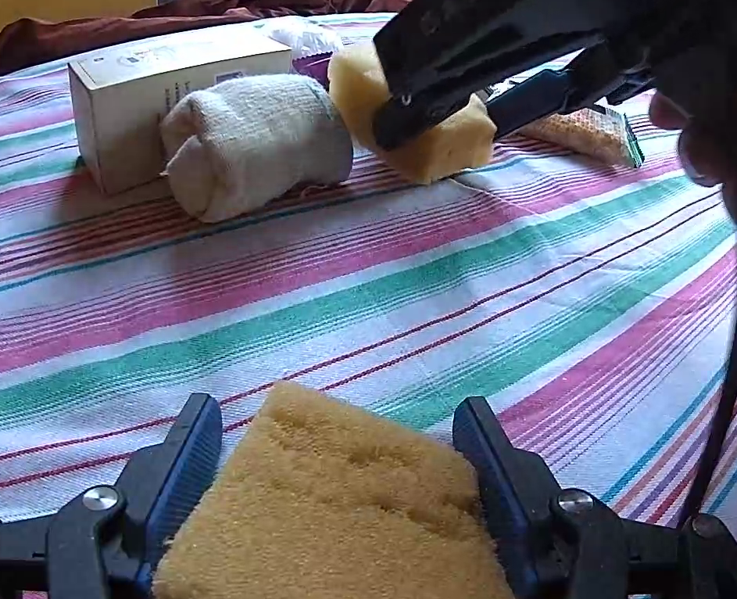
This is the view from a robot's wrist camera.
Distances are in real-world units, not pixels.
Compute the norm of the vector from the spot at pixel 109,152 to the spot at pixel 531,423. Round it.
Around 0.19 m
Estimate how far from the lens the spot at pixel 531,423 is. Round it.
Around 0.14 m
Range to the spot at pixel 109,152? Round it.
Around 0.17 m
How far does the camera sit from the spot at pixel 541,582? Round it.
Around 0.06 m
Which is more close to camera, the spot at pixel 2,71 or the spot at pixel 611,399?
The spot at pixel 611,399
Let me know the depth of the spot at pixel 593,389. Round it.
Around 0.15 m
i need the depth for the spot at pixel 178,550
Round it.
Around 0.07 m
